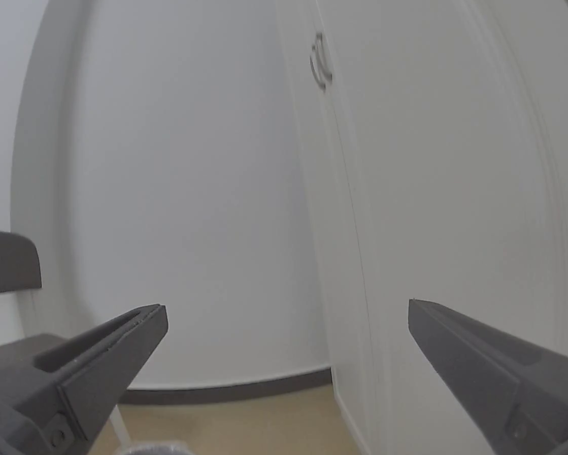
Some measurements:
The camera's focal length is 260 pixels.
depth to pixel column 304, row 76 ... 60 centimetres
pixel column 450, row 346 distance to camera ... 7 centimetres
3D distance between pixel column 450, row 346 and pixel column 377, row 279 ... 35 centimetres
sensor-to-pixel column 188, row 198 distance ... 100 centimetres
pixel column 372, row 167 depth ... 36 centimetres
